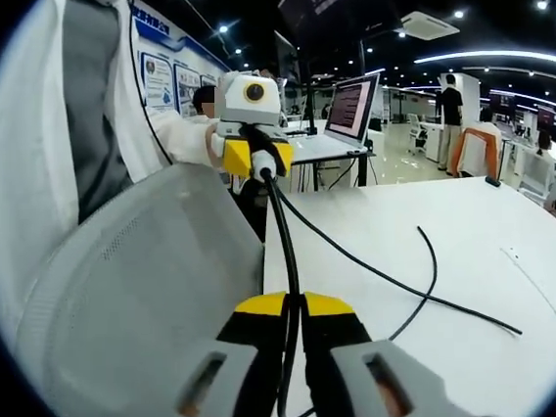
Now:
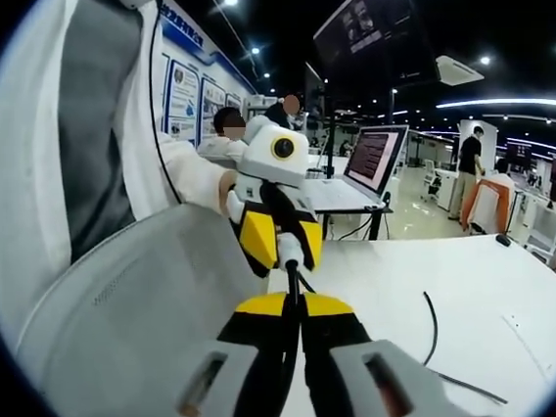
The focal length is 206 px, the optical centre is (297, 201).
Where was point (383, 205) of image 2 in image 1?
[365, 149]
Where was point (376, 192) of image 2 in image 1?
[357, 138]
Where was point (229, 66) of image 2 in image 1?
[199, 48]
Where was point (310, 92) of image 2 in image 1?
[283, 58]
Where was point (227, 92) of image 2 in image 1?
[201, 74]
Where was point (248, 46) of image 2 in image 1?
[215, 26]
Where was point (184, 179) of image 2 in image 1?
[173, 141]
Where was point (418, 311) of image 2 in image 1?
[413, 245]
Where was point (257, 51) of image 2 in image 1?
[225, 29]
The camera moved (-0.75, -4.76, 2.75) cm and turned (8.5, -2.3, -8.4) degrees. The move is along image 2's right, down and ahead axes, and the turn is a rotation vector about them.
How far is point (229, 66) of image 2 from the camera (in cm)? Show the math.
Same point in image 1: (199, 48)
Lens distortion: too large to triangulate
Depth by eye ≈ 285.2 cm
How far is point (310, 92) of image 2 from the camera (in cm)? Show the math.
Same point in image 1: (283, 58)
Lens distortion: too large to triangulate
Depth by eye ≈ 135.3 cm
